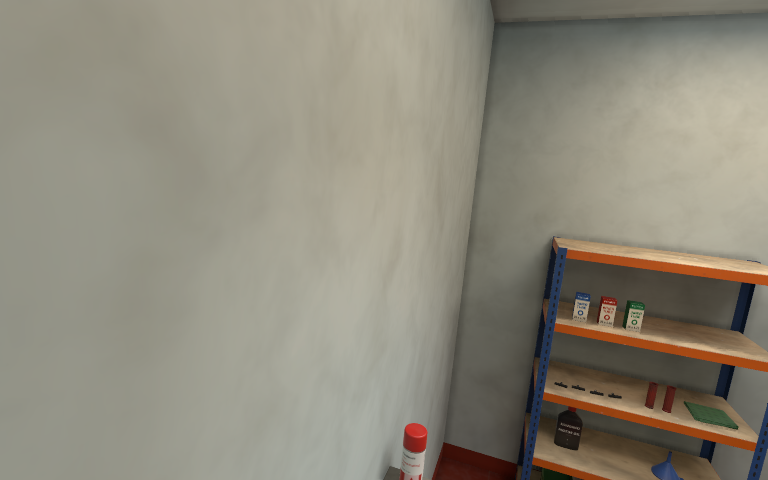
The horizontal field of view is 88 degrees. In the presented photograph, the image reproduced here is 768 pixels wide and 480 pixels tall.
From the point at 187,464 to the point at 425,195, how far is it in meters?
0.915

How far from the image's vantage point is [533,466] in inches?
93.45

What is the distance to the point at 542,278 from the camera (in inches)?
87.28

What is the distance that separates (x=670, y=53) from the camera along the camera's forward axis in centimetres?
189.1

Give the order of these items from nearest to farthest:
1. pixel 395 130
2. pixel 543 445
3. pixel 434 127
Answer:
pixel 395 130 → pixel 434 127 → pixel 543 445

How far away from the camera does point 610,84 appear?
6.525 feet

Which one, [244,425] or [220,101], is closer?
[220,101]

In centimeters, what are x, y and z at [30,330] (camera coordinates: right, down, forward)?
(-21.7, 5.6, 24.4)

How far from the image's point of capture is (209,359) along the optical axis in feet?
1.305

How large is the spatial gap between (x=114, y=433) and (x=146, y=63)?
28.2 cm

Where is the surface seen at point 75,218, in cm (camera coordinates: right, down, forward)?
(-20.2, -1.4, 26.0)

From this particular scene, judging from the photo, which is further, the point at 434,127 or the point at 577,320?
the point at 577,320

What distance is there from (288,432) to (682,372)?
2.269 metres

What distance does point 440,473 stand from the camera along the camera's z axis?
241.1 cm

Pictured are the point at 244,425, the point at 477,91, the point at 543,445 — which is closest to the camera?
the point at 244,425

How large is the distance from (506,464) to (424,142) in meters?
2.211

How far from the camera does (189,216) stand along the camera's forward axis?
0.349 metres

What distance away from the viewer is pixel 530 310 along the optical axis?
2.261m

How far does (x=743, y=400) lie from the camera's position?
6.485 feet

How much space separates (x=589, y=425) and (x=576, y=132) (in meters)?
1.618

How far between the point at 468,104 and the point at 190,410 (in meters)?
1.592

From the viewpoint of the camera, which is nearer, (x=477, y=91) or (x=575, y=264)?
(x=477, y=91)

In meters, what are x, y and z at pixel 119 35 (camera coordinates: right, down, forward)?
(-0.180, -0.139, 0.271)
